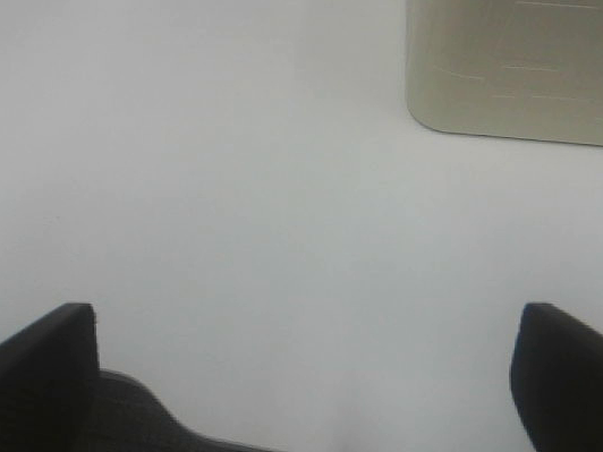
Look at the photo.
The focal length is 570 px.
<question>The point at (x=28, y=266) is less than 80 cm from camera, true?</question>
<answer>Yes</answer>
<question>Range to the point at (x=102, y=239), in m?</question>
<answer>0.370</answer>
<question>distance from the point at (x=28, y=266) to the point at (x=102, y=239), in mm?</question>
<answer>46</answer>
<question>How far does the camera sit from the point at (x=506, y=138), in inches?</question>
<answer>16.4</answer>
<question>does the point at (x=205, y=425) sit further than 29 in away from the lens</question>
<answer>No</answer>
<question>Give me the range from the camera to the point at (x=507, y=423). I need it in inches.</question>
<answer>12.4</answer>
